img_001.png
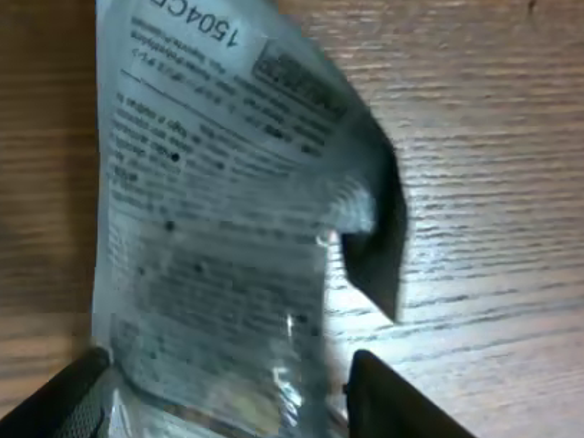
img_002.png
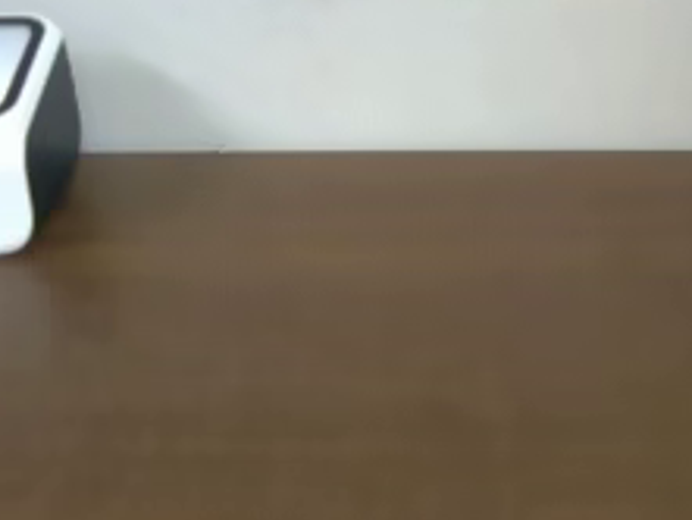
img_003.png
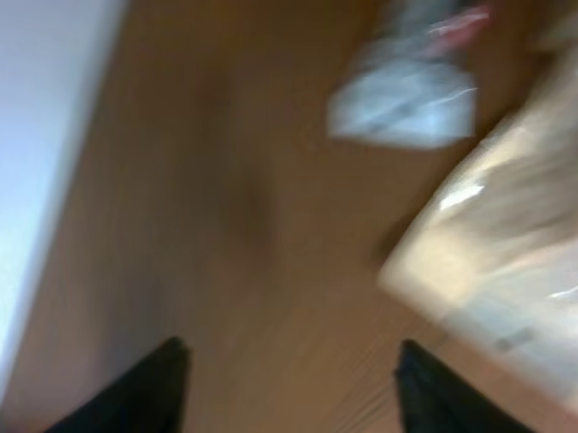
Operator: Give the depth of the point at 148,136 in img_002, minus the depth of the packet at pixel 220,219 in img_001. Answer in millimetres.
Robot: 572
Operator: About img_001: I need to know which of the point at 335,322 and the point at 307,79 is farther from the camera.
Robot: point at 335,322
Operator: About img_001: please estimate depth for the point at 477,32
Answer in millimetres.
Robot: 95
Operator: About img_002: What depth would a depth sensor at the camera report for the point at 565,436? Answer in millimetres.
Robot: 378
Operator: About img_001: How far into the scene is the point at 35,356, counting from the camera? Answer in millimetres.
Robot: 100
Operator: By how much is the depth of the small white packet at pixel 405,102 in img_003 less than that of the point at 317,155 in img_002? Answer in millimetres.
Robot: 383
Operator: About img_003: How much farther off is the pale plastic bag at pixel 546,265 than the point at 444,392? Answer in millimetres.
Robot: 148
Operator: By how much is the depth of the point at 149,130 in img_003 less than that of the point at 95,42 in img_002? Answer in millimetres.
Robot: 258
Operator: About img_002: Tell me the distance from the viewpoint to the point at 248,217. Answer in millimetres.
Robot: 569
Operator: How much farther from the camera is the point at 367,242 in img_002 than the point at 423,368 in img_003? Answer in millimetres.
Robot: 457
